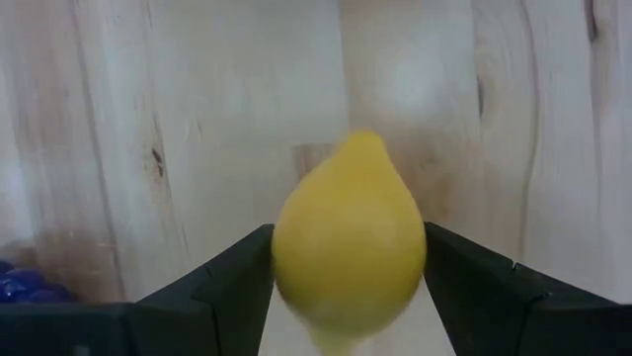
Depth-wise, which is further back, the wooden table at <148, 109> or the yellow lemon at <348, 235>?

wooden table

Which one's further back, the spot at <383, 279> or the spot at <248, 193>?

spot at <248, 193>

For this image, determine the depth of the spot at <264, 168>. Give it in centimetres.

12

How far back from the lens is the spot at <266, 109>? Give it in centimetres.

12

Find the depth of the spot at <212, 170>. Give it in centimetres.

12

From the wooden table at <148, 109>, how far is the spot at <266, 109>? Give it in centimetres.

5

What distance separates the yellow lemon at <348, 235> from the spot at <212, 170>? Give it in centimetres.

6

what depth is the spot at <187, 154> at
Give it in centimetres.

12

